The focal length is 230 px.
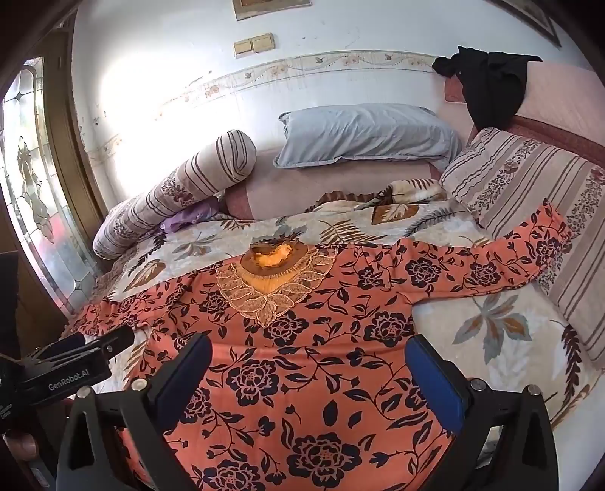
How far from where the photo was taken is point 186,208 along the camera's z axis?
0.698 metres

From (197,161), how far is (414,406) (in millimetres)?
722

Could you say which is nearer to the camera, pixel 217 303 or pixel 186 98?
pixel 217 303

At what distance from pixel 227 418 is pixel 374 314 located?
0.264 m

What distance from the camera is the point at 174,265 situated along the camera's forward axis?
0.607m

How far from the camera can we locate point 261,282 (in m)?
0.479

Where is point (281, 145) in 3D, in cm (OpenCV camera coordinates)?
(-10.9, -52.0, 90.3)

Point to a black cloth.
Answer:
[492,82]

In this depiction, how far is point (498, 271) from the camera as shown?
34.9 cm

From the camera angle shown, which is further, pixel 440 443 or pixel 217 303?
pixel 217 303

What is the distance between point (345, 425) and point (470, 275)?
0.356 m

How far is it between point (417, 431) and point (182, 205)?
803 mm

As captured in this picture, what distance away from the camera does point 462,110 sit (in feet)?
1.954

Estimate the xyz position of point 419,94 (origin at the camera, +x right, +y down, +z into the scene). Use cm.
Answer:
(49.6, -75.8, 73.3)

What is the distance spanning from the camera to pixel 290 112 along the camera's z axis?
0.795m

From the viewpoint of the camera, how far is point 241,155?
59.5cm

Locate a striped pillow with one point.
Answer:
(529, 196)

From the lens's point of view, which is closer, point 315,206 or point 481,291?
point 481,291

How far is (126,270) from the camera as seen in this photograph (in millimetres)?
646
